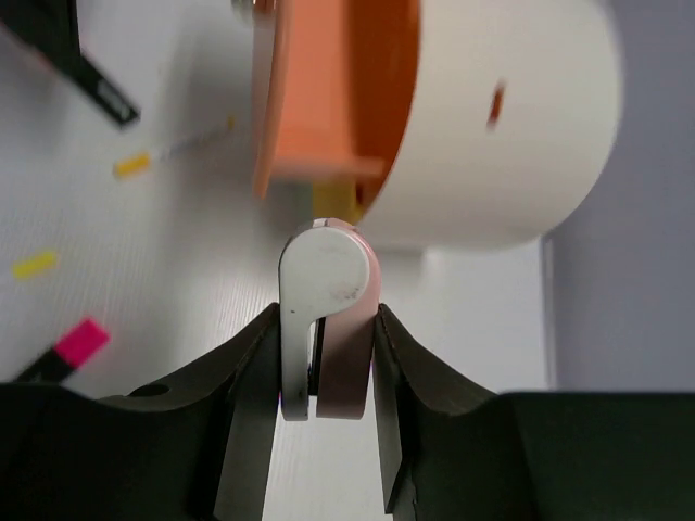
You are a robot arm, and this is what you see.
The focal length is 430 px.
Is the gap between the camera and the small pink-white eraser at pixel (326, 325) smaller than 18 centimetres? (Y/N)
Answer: Y
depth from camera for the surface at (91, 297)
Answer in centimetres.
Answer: around 36.1 centimetres
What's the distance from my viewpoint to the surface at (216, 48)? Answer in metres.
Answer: around 0.450 metres
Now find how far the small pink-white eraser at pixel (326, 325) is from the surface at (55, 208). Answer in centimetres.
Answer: around 34.5 centimetres
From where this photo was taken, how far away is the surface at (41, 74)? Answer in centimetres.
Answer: around 38.0 centimetres
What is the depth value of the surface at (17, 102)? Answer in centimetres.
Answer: around 36.9 centimetres
